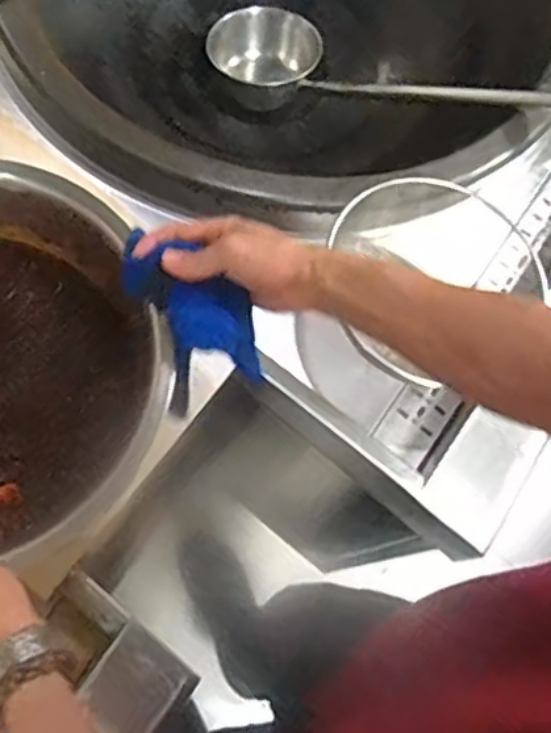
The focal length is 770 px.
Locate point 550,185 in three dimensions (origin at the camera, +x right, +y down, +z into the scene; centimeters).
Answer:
(36.0, -25.0, 107.2)

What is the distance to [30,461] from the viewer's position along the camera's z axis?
0.688m

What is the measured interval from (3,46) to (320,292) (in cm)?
58.3

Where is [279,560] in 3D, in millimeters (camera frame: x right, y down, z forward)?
(-6, 352, 1548)

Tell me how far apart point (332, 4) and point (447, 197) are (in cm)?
65.6

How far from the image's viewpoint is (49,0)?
108.6 cm

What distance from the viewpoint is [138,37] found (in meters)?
1.198

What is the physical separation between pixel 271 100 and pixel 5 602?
92.4cm

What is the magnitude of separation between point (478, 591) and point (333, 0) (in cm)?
117.9

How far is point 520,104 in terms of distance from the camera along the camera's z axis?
100.9 cm

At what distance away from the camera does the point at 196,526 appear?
155.8 cm

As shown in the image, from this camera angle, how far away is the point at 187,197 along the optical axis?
2.890 ft

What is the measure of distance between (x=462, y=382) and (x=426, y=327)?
0.148 feet

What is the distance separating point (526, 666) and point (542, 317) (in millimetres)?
241

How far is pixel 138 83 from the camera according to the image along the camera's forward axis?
1182 mm

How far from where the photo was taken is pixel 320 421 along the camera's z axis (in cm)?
82.6

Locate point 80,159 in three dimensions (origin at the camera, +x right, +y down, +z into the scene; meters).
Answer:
(-0.241, -0.257, 0.897)

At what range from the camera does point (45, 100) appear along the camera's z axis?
87.4 cm

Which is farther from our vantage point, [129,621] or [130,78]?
[130,78]
